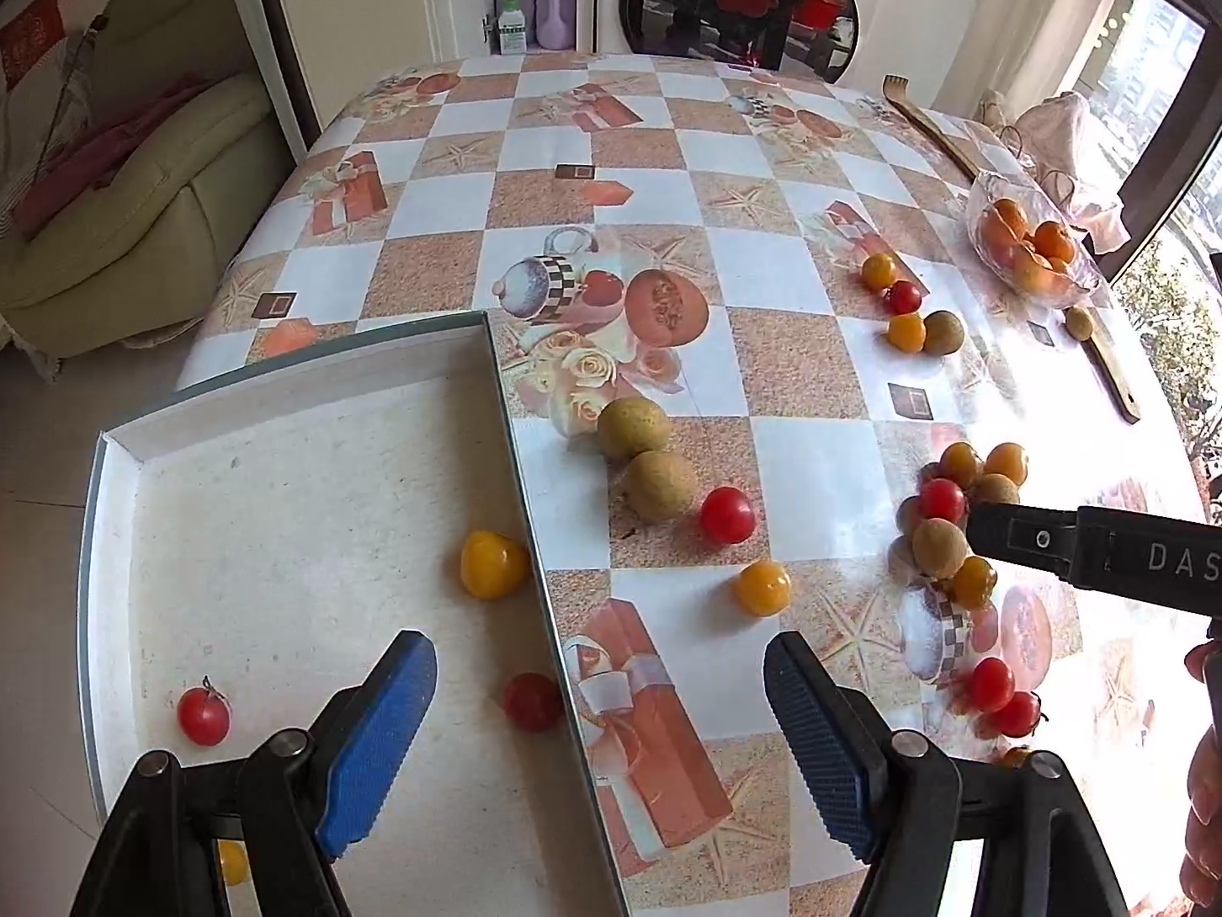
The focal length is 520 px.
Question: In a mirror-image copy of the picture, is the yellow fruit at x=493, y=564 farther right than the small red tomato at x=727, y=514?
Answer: Yes.

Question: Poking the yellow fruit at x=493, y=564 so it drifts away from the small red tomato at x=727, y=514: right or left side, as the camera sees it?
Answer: Right.

